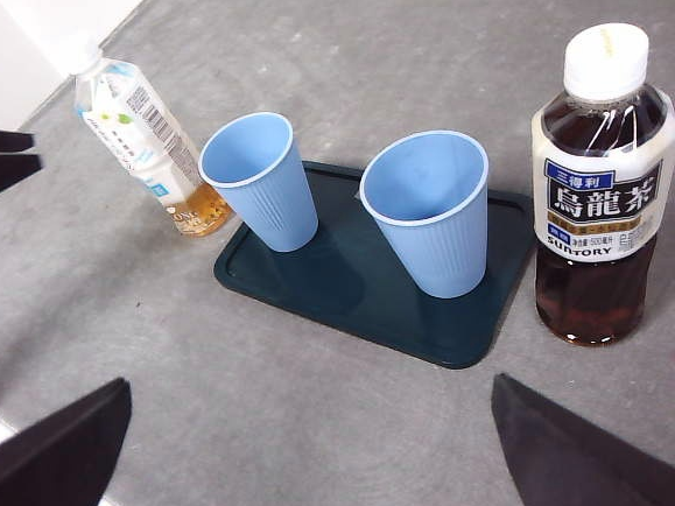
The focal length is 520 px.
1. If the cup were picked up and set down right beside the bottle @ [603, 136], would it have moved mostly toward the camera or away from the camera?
toward the camera
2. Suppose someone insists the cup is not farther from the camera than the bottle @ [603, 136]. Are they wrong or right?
wrong
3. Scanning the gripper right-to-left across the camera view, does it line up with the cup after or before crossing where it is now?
before
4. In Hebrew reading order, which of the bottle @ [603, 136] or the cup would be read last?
the cup
